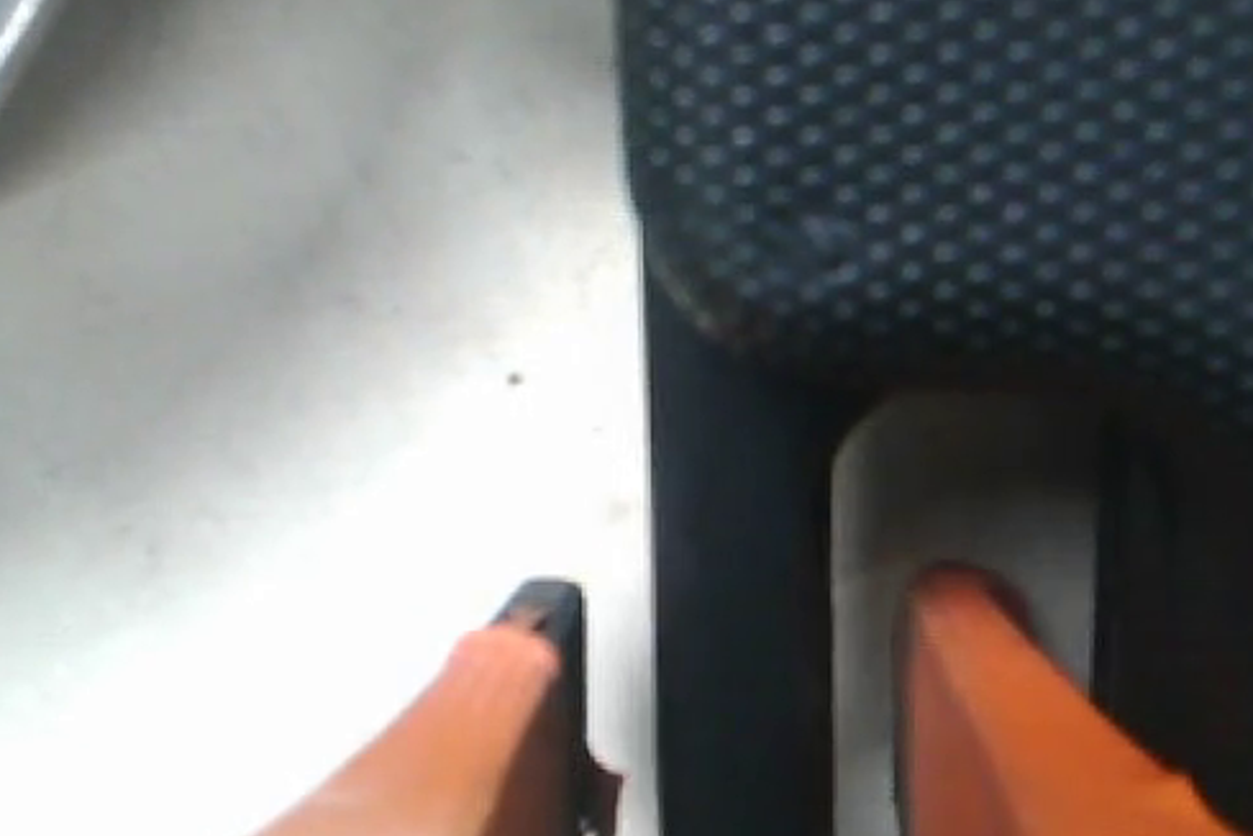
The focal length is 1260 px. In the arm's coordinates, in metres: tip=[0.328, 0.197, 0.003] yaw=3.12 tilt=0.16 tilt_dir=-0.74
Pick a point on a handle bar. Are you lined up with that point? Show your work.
Handle bar: at (736, 793)
Going straight down, the gripper lands at: (746, 669)
Offset right in the picture ~ 0.001 m
Offset up in the picture ~ -0.006 m
Picture right, in the arm's axes = (cos(yaw), sin(yaw)) = (cos(3.12), sin(3.12)) = (-1.000, 0.022)
Picture up, in the arm's axes = (-sin(yaw), cos(yaw)) = (-0.022, -1.000)
Move = offset right * picture right + offset up * picture up = 0.001 * (-1.000, 0.022) + (-0.006) * (-0.022, -1.000) = (-0.001, 0.006) m
New position = tip + move = (0.328, 0.197) + (-0.001, 0.006) = (0.327, 0.203) m
Length of the move = sqrt((-0.001)**2 + 0.006**2) = 0.006 m
Lined up (within 0.02 m)? 0.006 < 0.02, so yes
